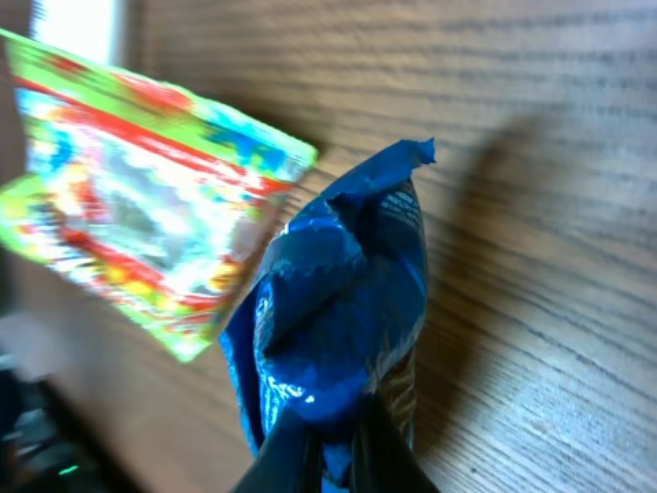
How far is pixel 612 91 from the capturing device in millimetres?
118

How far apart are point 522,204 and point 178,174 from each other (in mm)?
135

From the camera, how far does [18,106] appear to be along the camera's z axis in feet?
1.249

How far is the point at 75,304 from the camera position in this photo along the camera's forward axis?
41.7cm

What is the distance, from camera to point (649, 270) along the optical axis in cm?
12.3

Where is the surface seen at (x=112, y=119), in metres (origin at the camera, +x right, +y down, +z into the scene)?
(-0.090, -0.053, 0.186)

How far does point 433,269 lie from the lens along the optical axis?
167 mm

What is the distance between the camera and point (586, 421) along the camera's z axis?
0.477 ft

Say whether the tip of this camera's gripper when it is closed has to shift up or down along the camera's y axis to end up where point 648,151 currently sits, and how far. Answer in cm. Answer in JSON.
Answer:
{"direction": "up", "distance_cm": 6.0}

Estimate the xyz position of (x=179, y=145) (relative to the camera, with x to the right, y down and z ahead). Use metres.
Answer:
(-0.062, -0.042, 0.186)

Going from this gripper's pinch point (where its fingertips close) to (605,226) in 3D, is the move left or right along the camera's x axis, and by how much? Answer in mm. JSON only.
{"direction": "right", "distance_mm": 80}

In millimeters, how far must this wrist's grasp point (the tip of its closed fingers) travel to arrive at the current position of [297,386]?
27

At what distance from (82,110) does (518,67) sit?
17.0 centimetres

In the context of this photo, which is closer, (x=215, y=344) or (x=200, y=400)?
(x=215, y=344)

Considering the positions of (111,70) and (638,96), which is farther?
(111,70)

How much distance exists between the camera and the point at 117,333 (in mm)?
373

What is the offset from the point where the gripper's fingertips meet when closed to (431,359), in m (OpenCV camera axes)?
(0.040, 0.011, 0.084)

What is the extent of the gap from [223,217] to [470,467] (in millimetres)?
147

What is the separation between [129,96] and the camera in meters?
0.187

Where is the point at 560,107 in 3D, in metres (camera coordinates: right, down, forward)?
(0.068, -0.040, 0.127)

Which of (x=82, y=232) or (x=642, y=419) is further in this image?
(x=82, y=232)

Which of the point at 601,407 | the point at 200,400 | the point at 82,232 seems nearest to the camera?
the point at 601,407

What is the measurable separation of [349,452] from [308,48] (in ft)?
0.504

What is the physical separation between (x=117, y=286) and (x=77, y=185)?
2.06 inches

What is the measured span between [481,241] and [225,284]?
12.5 centimetres

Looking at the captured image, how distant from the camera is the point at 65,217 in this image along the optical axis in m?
0.215

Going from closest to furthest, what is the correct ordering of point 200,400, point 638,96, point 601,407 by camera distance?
1. point 638,96
2. point 601,407
3. point 200,400
